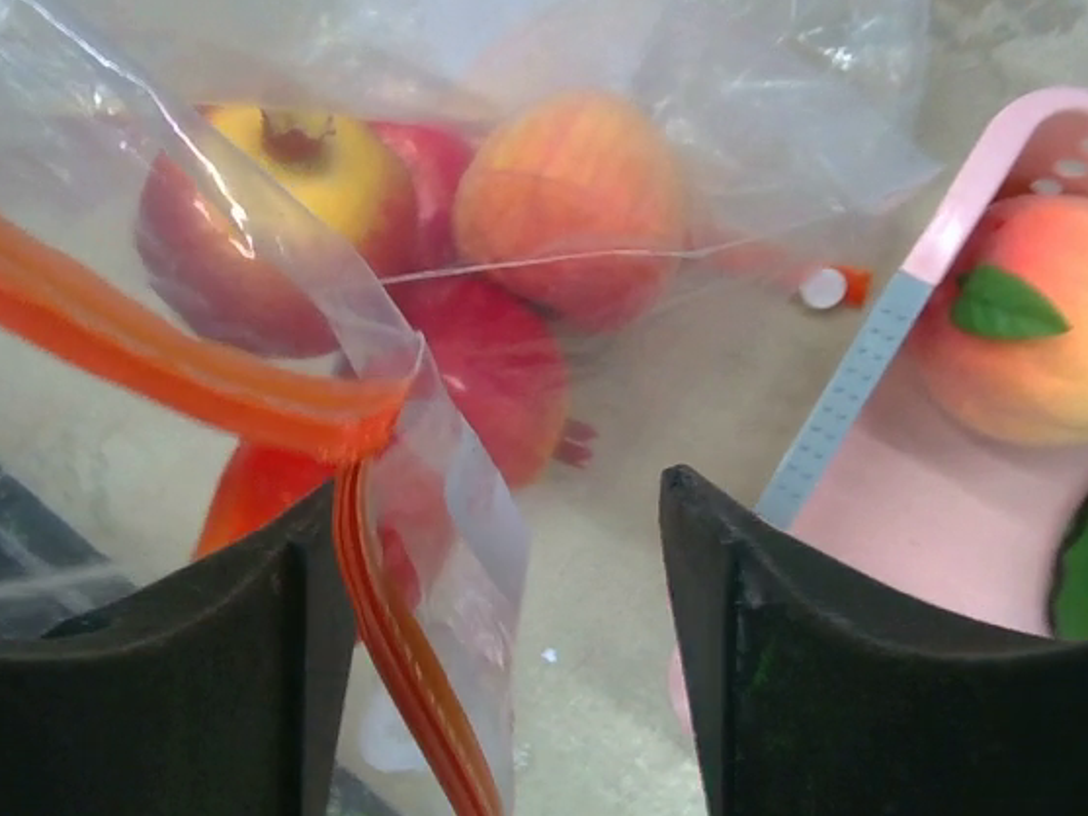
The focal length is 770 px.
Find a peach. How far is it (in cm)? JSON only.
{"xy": [1020, 346], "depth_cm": 21.0}
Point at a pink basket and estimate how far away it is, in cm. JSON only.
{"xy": [954, 518], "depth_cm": 27.9}
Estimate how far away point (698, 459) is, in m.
0.30
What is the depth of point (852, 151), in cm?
29.5
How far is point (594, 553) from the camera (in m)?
0.31
